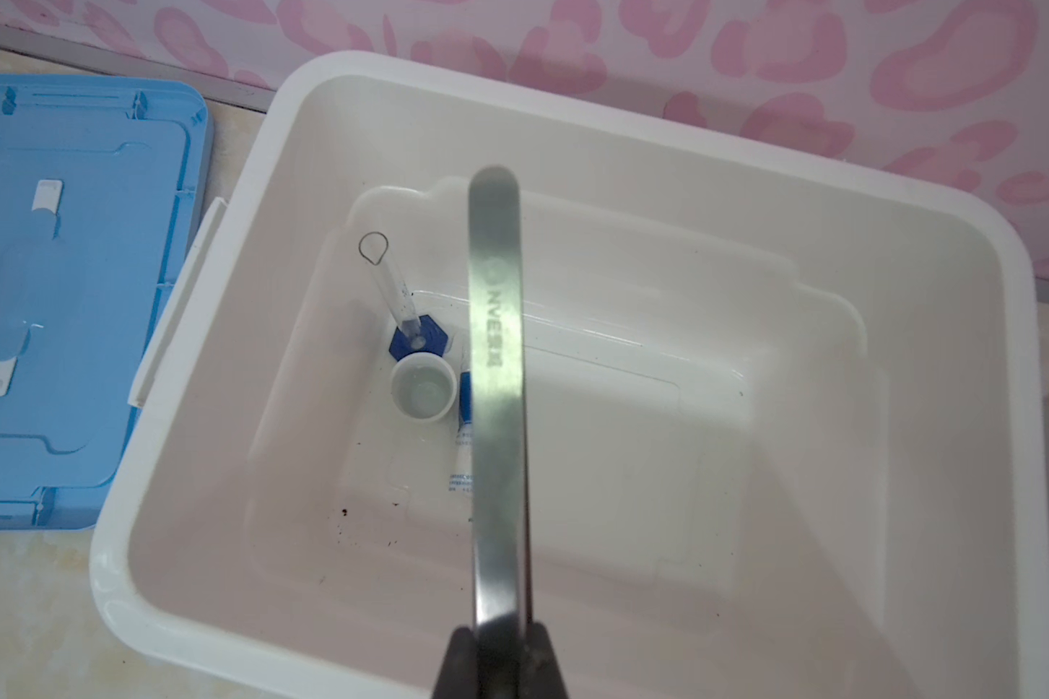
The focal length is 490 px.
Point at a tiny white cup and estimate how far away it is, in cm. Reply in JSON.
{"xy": [423, 375], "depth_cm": 32.7}
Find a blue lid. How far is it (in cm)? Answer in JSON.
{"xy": [14, 255], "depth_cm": 37.0}
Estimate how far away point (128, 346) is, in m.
0.35
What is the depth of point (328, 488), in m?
0.33
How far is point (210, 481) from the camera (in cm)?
19.9
